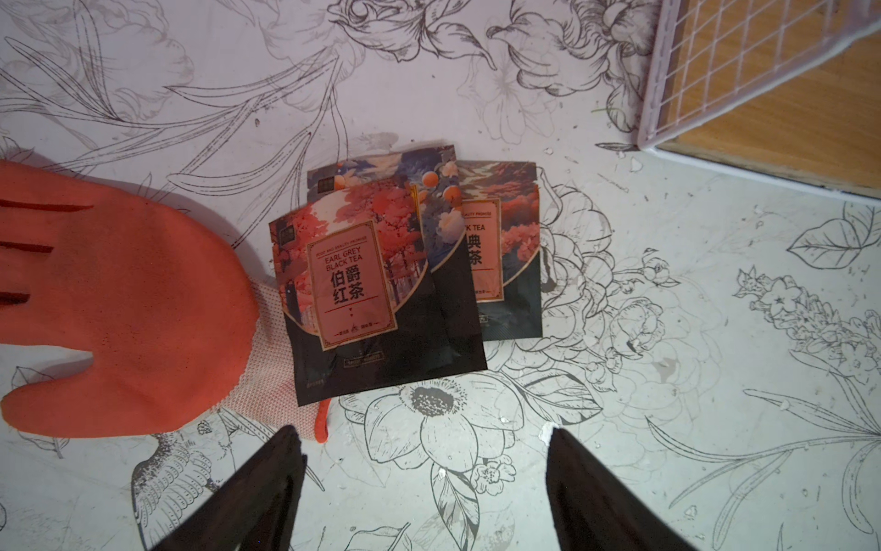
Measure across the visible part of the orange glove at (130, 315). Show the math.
Physical size ≈ 11.2 cm
Edges: (130, 194), (130, 434)
Apparent size = 434 - 194 = 240 px
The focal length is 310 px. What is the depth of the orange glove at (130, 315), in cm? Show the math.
Distance from the camera = focal length × physical size / apparent size = 310 × 11.2 / 240 = 14.5 cm
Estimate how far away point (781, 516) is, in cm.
16.8
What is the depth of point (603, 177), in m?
0.166
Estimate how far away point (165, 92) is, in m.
0.164
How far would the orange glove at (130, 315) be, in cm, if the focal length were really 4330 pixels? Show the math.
Distance from the camera = focal length × physical size / apparent size = 4330 × 11.2 / 240 = 202.1 cm
